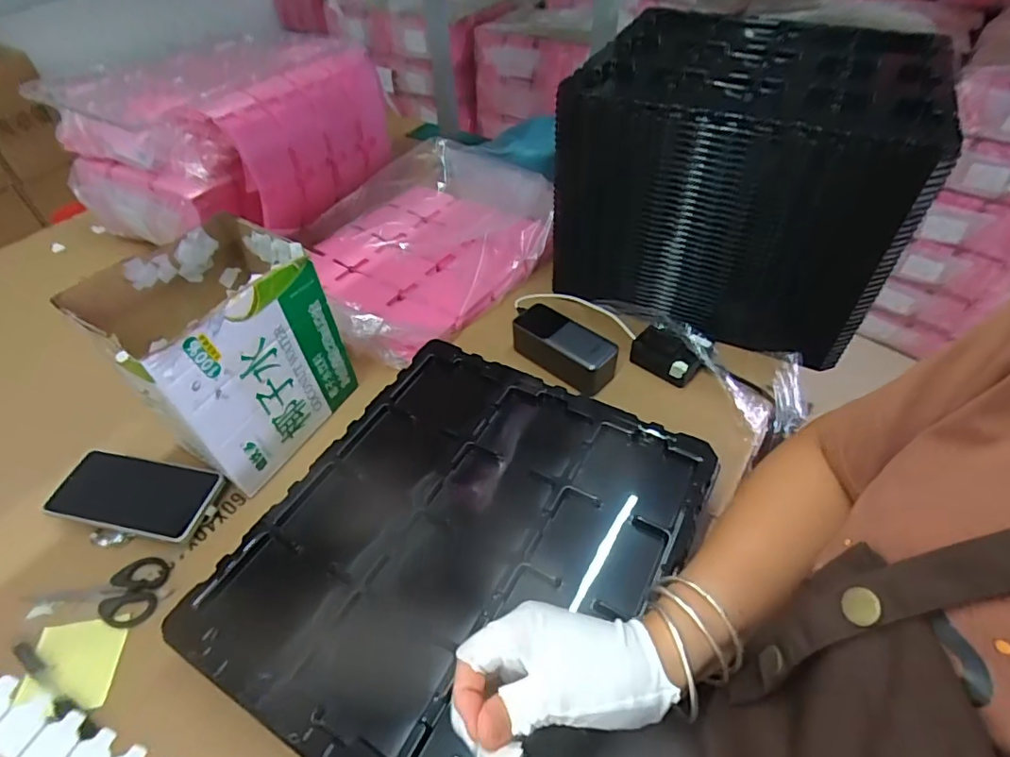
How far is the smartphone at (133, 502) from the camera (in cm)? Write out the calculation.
Opposite edges: (44, 511), (224, 479)
True span across the line of sight ≈ 18.8 cm
Span in pixels = √((224 − 44)² + (511 − 479)²) = 183 px
Focal length ≈ 530 px
Depth = focal length × true span ÷ span in pixels = 530 × 18.8 ÷ 183 = 54.4 cm
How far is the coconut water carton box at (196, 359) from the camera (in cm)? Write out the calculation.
Opposite edges: (84, 278), (271, 479)
True span across the line of sight ≈ 29.3 cm
Span in pixels = √((271 − 84)² + (479 − 278)²) = 275 px
Depth = focal length × true span ÷ span in pixels = 530 × 29.3 ÷ 275 = 56.5 cm
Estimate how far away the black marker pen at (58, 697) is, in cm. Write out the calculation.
Opposite edges: (13, 646), (93, 737)
True span across the line of sight ≈ 10.2 cm
Span in pixels = √((93 − 13)² + (737 − 646)²) = 121 px
Depth = focal length × true span ÷ span in pixels = 530 × 10.2 ÷ 121 = 44.7 cm
